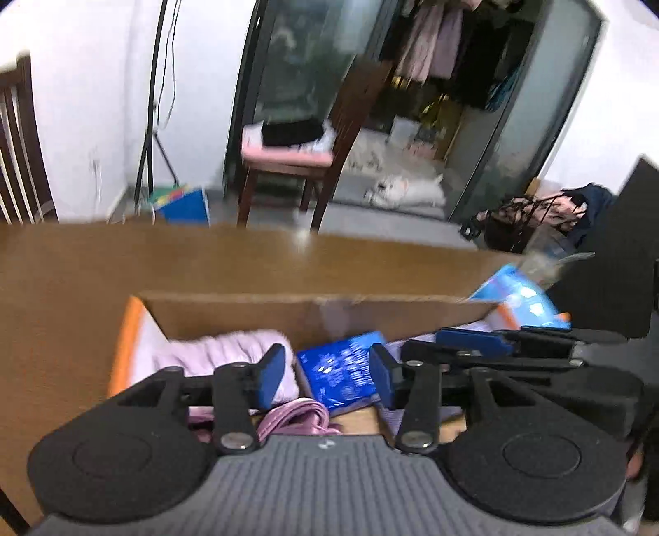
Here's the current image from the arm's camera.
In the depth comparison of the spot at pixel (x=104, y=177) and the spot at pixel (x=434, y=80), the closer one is the spot at pixel (x=104, y=177).
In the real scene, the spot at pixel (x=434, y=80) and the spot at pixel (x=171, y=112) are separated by 98.4 in, point to point.
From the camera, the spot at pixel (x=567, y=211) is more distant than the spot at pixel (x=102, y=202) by 10.5 in.
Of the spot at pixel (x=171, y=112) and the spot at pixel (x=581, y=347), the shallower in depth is the spot at pixel (x=581, y=347).
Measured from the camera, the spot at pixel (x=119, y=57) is 34.5 in away.
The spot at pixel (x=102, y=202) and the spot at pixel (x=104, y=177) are 4.6 in apart.
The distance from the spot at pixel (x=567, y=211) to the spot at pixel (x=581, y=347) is 71.6 in.
